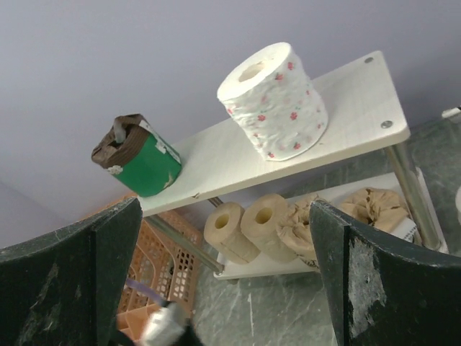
Measured at the fingertips, my distance to the green roll @ (x=142, y=162) is fifteen inches.
The gap from the gripper tips to the white roll @ (x=268, y=94) is around eight inches.
